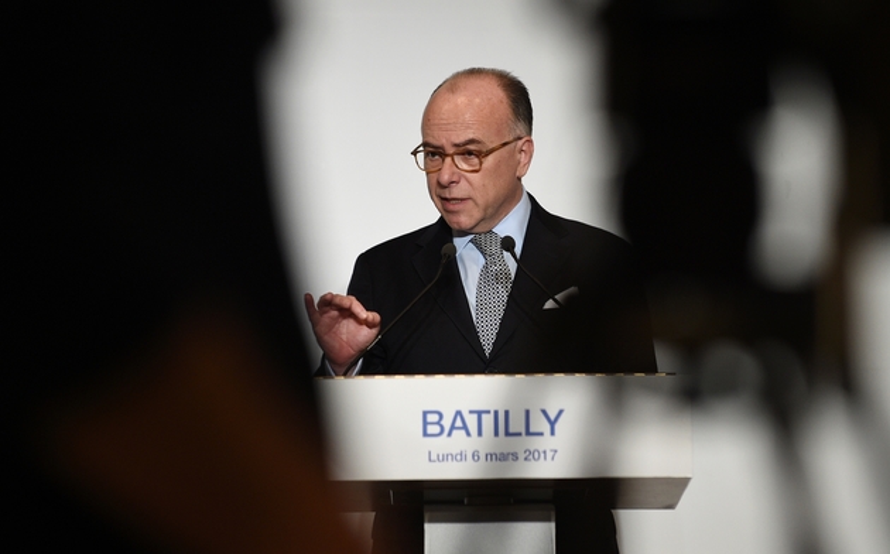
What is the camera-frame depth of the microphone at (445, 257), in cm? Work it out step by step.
Edge pixels: (454, 244), (349, 376)
True size parallel to the image plane: about 20.7 cm
Size in the image = sqrt((454 - 349)^2 + (376 - 244)^2) = 169 px
Focal length: about 4670 px
Distance = focal length * true size / size in the image = 4670 * 20.7 / 169 = 572.0 cm
